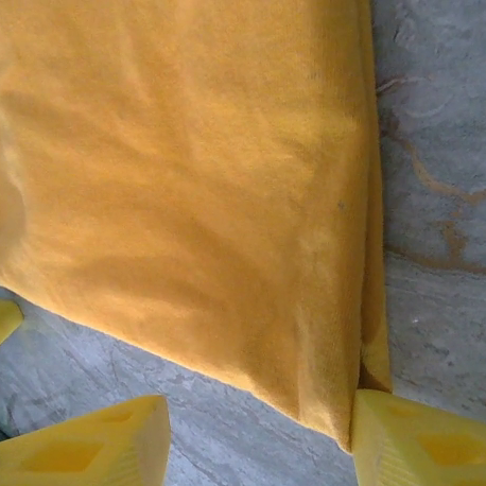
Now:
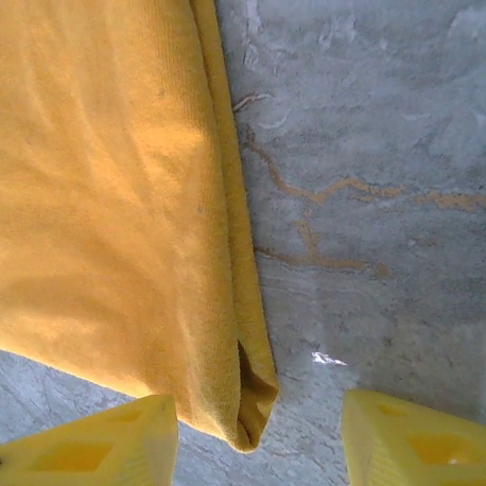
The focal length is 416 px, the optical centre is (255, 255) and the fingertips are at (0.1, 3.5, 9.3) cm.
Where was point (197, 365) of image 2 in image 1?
[314, 365]
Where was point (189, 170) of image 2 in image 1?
[330, 160]
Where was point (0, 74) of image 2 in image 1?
[91, 42]
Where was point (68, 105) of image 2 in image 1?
[170, 79]
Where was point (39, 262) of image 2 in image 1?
[127, 242]
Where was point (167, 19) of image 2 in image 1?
out of view
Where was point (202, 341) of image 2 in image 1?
[323, 342]
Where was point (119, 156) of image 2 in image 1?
[235, 139]
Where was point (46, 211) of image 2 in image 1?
[137, 190]
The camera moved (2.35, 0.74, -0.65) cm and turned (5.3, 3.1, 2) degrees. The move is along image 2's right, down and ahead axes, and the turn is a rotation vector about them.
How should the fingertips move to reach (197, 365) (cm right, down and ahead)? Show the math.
Match in image 1: (314, 365)
Lens distortion: small
Without the rotation = (314, 365) rotated by (-5.3, -3.1, -2) degrees = (297, 405)
Parallax in x = 297 - 197 = 100 px
Pixels from centre = 297 - 255 = 42 px
Depth = (focal length * move right - pixels from centre * move ahead) / parallax = (416 * 2.35 - 42 * (-0.65)) / 100 = (977.6 - (-27.3)) / 100 = 1004.9 / 100 = 10.0 cm
Right of the camera = (x - centre x) * depth / focal length = (197 - 255) * 10.0 / 416 = -1.4 cm
Down from the camera = (y - centre y) * depth / focal length = (365 - 255) * 10.0 / 416 = 2.6 cm
From the fingertips = (right, down, depth) - fingertips = (-1.4, 2.6, 10.0) - (0.1, 3.5, 9.3) = (-1.5, -0.9, 0.7) cm
Between the fingers? maybe
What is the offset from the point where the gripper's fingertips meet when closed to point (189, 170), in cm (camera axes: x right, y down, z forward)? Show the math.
Match in image 1: (330, 160)
Lens distortion: small
Without the rotation = (330, 160) rotated by (-5.3, -3.1, -2) degrees = (303, 198)
Parallax in x = 303 - 189 = 114 px
Pixels from centre = 303 - 255 = 48 px
Depth = (focal length * move right - pixels from centre * move ahead) / parallax = (416 * 2.35 - 48 * (-0.65)) / 114 = (977.6 - (-31.2)) / 114 = 1008.8 / 114 = 8.8 cm
Right of the camera = (x - centre x) * depth / focal length = (189 - 255) * 8.8 / 416 = -1.4 cm
Down from the camera = (y - centre y) * depth / focal length = (170 - 255) * 8.8 / 416 = -1.8 cm
From the fingertips = (right, down, depth) - fingertips = (-1.4, -1.8, 8.8) - (0.1, 3.5, 9.3) = (-1.5, -5.3, -0.5) cm
Between the fingers? no
